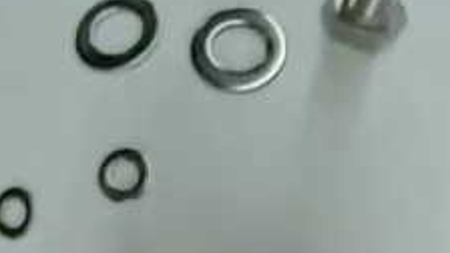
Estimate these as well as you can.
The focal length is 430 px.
I need the width of the small steel washer seen at [238, 81].
Options: 0.018 m | 0.036 m
Answer: 0.036 m
